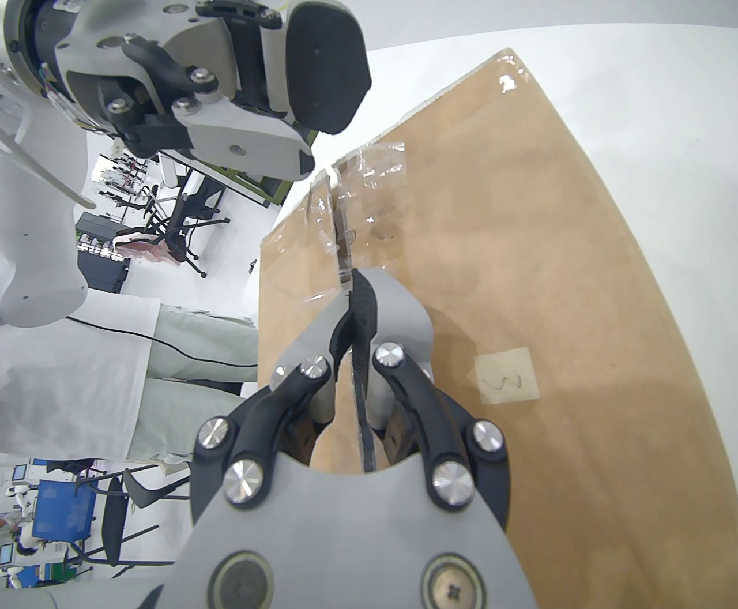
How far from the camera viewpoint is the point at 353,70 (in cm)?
12.7

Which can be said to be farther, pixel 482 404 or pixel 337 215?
pixel 337 215

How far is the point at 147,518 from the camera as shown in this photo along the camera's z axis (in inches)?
83.86

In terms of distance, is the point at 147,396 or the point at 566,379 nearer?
the point at 566,379

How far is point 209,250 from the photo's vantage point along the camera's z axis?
108.07 inches

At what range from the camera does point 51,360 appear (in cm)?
48.4

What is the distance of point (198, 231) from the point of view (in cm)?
304.2

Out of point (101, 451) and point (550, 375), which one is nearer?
point (550, 375)

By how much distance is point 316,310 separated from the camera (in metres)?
0.181

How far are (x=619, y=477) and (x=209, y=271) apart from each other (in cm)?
294.0

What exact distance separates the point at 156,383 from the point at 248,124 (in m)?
0.720

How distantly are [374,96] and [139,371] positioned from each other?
720 mm

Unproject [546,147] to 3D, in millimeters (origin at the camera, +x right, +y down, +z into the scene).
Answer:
(80, -61, 109)

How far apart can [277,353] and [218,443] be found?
0.133m

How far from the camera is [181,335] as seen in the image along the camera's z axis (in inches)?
26.39

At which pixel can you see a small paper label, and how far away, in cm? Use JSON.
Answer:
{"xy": [507, 375], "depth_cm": 10.0}

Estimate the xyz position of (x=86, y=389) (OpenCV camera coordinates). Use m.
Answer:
(-0.528, 0.189, 0.513)

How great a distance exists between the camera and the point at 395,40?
1.600 metres
